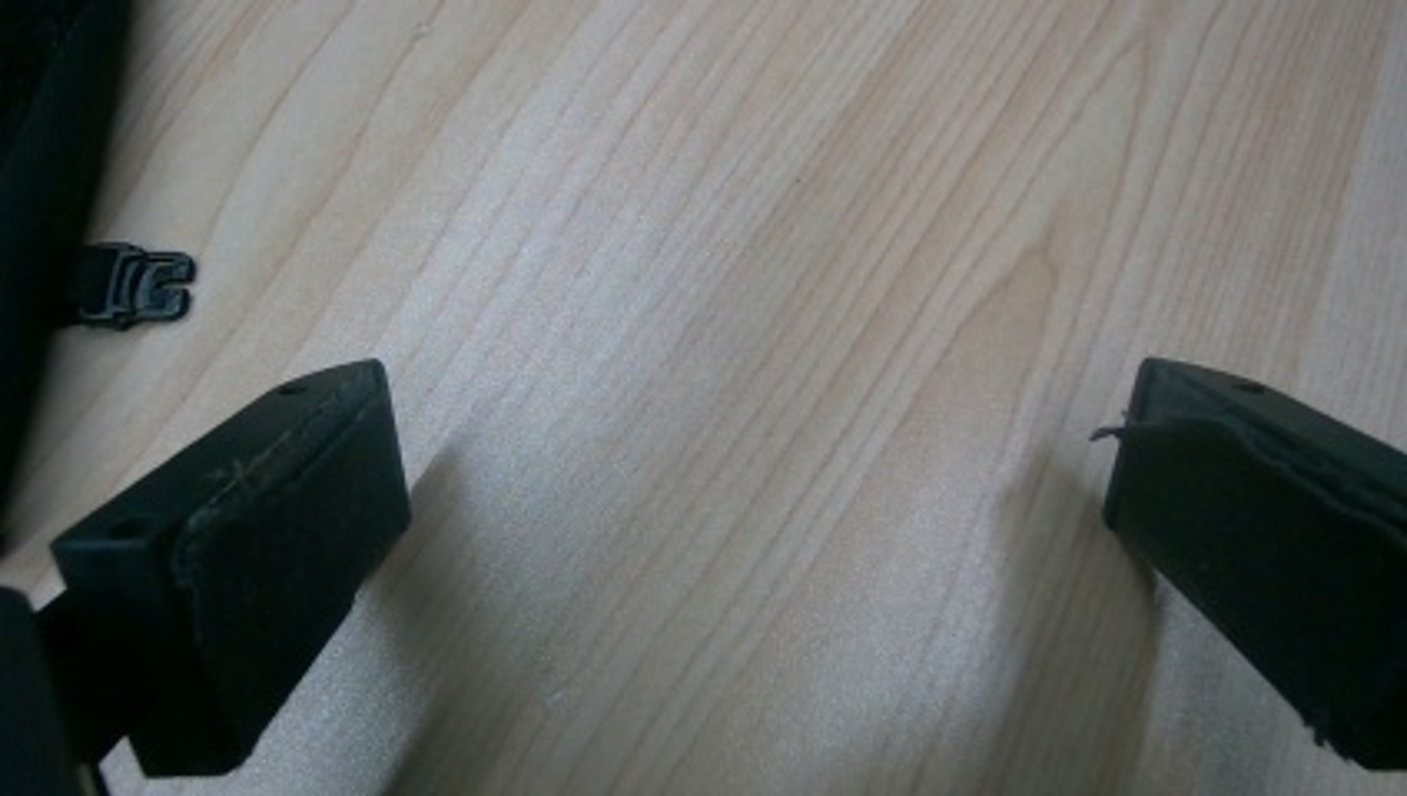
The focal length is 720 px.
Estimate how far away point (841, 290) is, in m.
0.11
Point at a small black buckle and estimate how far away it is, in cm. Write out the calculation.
Position in the image: (134, 280)
Edges: (73, 280), (191, 296)
Size in the image = √((191 − 73)² + (296 − 280)²) = 119 px
Actual size ≈ 1.7 cm
Depth = focal length × actual size / size in the image = 720 × 1.7 / 119 = 10.3 cm
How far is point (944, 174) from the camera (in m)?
0.12
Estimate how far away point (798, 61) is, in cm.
12.7
